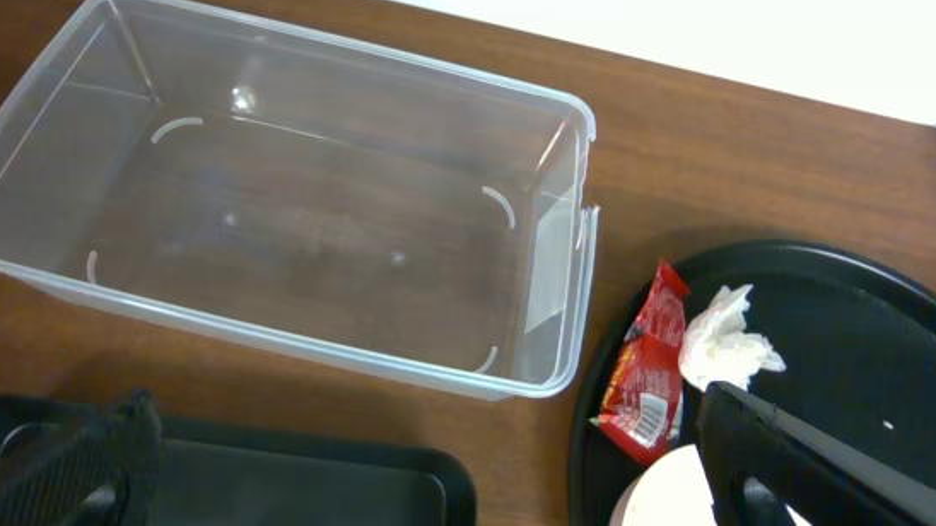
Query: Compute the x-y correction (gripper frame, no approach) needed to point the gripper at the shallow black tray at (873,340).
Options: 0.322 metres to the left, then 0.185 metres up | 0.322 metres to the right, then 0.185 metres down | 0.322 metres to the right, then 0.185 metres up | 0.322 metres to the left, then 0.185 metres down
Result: 0.322 metres to the right, then 0.185 metres down
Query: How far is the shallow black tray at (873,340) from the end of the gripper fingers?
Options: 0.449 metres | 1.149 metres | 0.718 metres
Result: 0.449 metres
